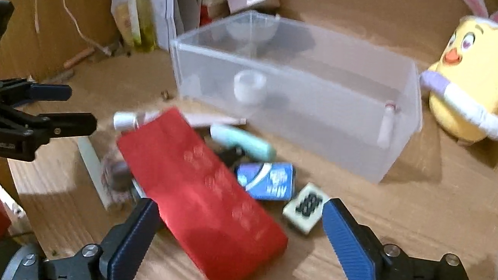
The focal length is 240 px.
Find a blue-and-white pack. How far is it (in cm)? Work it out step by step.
Pixel: (266, 180)
Opposite edges: (265, 162), (265, 201)
Size in pixels = 201 − 162 = 39 px
True size ≈ 3.1 cm
Depth = focal length × true size ÷ size in pixels = 240 × 3.1 ÷ 39 = 19.1 cm
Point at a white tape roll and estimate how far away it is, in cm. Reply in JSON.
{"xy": [249, 85], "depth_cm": 22.0}
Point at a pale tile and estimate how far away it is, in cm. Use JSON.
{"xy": [306, 207], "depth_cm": 16.3}
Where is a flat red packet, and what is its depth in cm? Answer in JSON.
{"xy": [201, 203], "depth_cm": 14.1}
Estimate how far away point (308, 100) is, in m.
0.188
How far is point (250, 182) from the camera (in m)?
0.180
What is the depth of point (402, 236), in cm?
15.1
